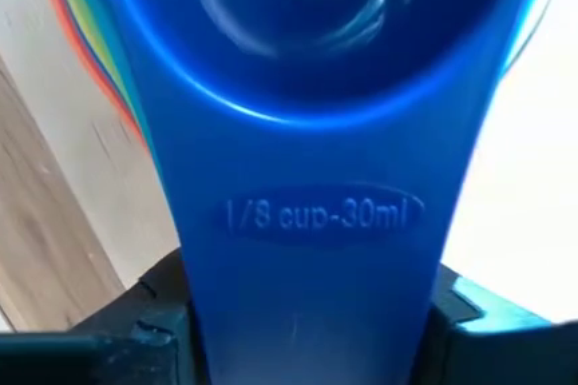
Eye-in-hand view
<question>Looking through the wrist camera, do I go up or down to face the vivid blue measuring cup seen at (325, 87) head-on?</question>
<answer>up</answer>
